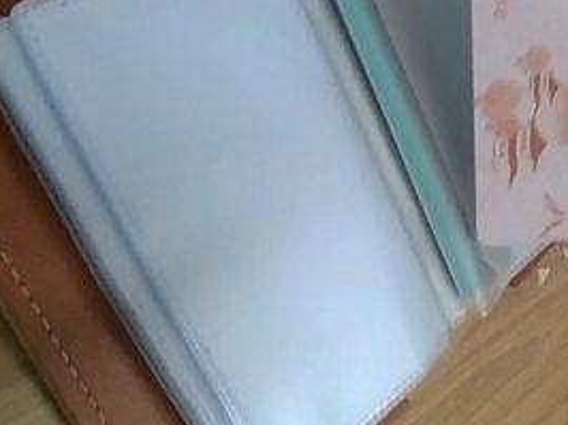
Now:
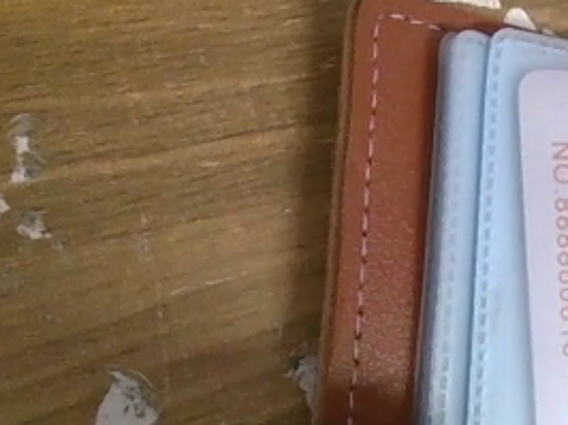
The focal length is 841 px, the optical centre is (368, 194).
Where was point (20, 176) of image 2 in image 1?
out of view
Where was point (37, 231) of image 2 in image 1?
out of view
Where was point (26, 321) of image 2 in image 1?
out of view
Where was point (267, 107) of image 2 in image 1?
out of view
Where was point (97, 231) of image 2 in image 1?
out of view
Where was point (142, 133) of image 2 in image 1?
out of view
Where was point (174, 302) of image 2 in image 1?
out of view
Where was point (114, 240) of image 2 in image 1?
out of view
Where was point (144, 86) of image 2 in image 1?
out of view
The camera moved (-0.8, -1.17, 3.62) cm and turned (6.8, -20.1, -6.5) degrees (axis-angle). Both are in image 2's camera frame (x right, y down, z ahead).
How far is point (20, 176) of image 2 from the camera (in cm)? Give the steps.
In image 1: out of view, so can't triangulate
Depth by eye ≈ 9.2 cm
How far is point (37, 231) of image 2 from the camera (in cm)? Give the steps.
In image 1: out of view, so can't triangulate
Depth by eye ≈ 9.2 cm
